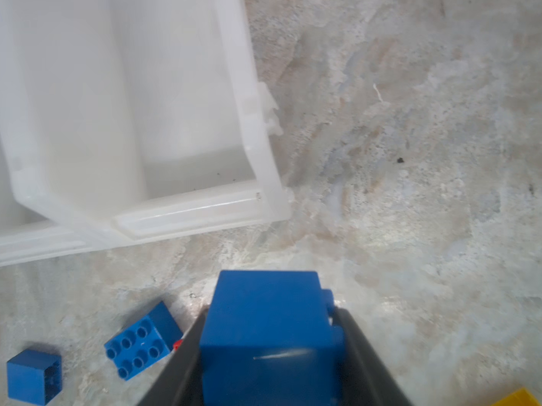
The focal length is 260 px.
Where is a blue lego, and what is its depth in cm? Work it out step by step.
Pixel: (271, 344)
Opposite edges: (200, 338), (343, 338)
Apparent span = 343 − 200 = 143 px
Physical span ≈ 4.2 cm
Distance from the camera = focal length × physical span / apparent span = 260 × 4.2 / 143 = 7.6 cm
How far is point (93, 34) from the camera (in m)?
0.169
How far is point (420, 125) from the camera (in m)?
0.167
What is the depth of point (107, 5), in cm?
18.9
